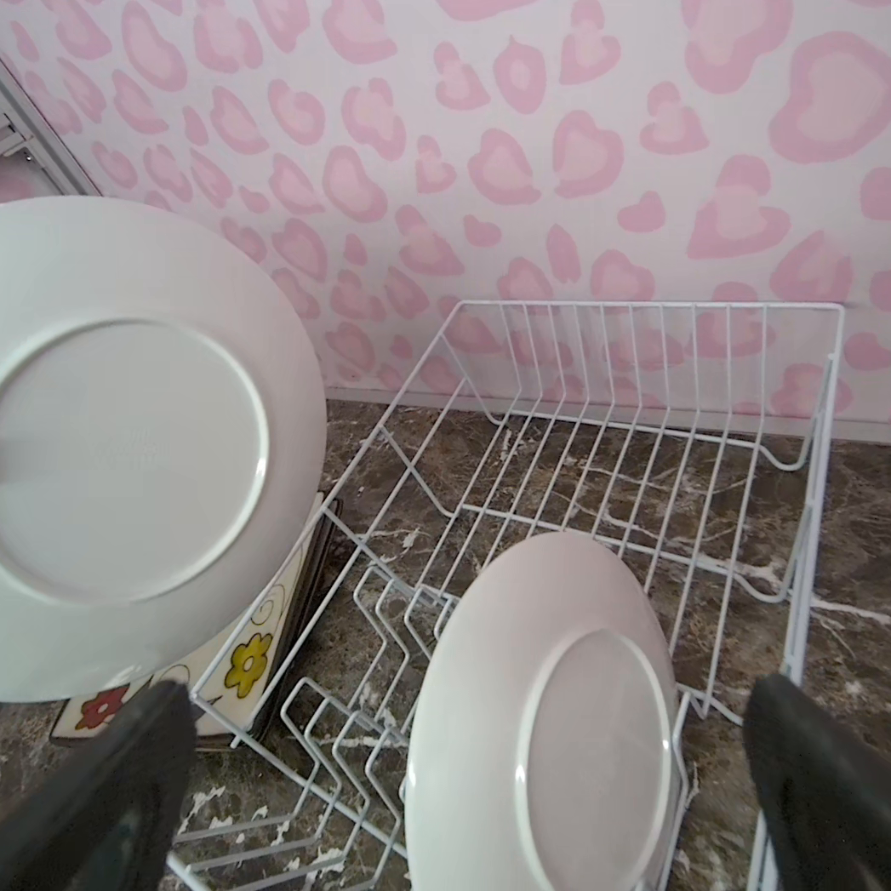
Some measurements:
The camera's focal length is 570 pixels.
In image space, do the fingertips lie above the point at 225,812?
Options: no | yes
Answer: yes
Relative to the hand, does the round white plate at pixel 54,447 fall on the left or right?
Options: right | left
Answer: left
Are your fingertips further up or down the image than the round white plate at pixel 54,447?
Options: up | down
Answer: down
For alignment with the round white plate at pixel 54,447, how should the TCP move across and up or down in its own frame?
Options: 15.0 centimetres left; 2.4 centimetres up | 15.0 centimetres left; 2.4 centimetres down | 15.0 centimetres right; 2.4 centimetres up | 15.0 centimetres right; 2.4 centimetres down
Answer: 15.0 centimetres left; 2.4 centimetres down
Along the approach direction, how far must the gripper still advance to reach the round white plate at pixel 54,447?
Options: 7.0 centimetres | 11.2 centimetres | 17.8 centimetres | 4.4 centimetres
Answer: 11.2 centimetres
